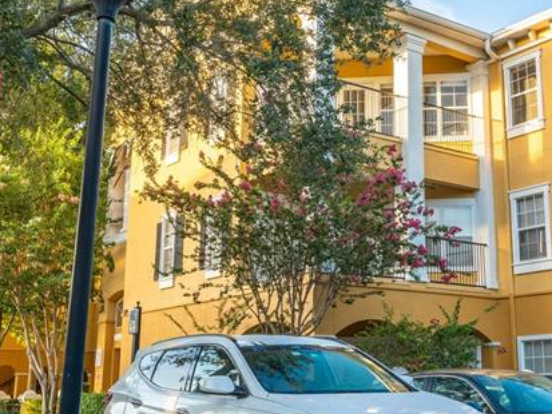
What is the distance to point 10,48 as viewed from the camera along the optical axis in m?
10.5

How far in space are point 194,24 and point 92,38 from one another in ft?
8.66

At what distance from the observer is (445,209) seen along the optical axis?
72.9ft

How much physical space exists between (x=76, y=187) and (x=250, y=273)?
1073 centimetres

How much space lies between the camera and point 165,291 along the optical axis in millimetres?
22502

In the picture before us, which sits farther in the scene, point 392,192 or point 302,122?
point 392,192

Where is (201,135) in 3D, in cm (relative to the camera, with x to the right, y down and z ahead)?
(-120, -118, 1468)

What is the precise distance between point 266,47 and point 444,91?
11.1 meters

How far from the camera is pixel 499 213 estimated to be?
868 inches

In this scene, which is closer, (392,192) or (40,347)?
(392,192)

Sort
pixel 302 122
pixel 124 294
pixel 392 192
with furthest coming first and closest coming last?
1. pixel 124 294
2. pixel 392 192
3. pixel 302 122

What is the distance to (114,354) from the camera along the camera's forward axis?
27.5 metres

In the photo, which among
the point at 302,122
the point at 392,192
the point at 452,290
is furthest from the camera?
the point at 452,290

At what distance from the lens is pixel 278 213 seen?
14.6 metres

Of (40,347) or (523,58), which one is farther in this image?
(40,347)

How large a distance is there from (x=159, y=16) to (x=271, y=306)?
6380 mm

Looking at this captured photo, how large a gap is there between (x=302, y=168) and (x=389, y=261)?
112 inches

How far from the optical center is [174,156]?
2262cm

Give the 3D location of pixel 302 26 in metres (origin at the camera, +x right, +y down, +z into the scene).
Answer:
(0.45, -3.01, 14.71)

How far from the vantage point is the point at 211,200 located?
16.1m

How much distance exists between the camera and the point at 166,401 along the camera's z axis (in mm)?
8669

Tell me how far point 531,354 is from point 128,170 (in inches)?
509

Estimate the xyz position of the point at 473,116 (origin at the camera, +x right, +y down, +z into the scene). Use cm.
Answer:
(515, -235, 2272)
